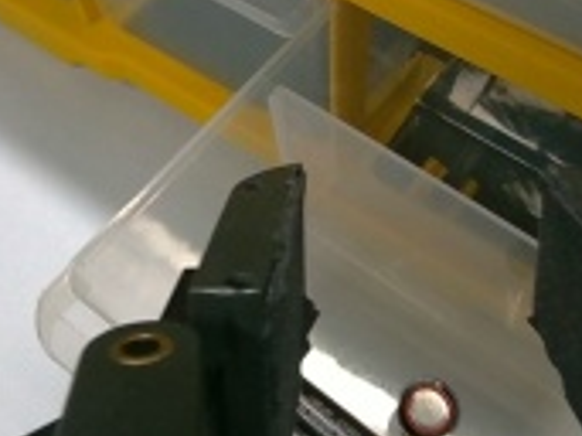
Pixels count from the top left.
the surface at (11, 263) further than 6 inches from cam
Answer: yes
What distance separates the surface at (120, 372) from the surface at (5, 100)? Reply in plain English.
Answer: 10.8 inches
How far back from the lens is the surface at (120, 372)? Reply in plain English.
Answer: It's roughly 2.7 inches from the lens.
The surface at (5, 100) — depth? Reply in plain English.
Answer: 12.4 inches or so.
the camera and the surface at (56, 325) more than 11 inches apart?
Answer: no
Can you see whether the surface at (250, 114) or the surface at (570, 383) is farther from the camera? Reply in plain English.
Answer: The surface at (250, 114) is deeper.
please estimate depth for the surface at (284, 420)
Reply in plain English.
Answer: It's about 3.2 inches away.
